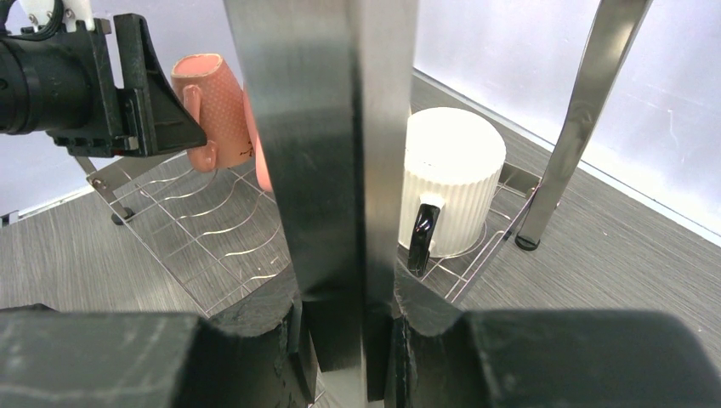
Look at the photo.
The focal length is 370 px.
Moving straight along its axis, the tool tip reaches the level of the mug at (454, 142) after 129 mm.
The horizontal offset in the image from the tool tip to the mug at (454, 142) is 76 mm right.
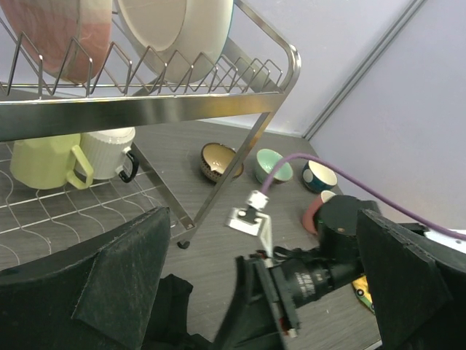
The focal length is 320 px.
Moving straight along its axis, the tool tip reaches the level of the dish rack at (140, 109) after 117 mm.
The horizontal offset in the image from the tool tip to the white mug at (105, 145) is 257 mm left.
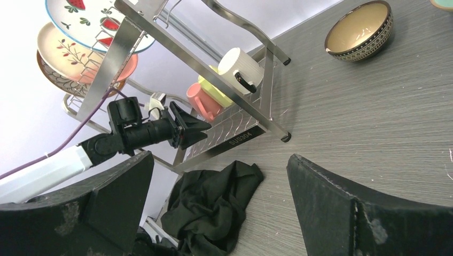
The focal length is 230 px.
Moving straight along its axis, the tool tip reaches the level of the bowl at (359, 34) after 339 mm.
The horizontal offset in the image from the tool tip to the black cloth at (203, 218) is 35 mm left.
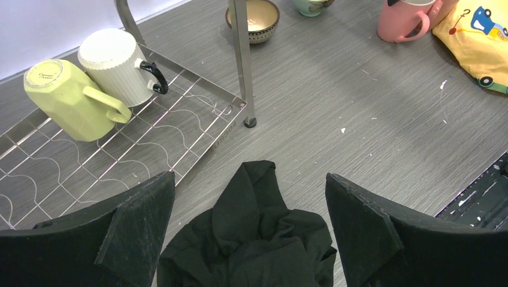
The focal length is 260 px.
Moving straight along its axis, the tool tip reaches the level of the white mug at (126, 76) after 248 mm.
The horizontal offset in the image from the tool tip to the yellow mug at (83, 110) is 241 mm left.
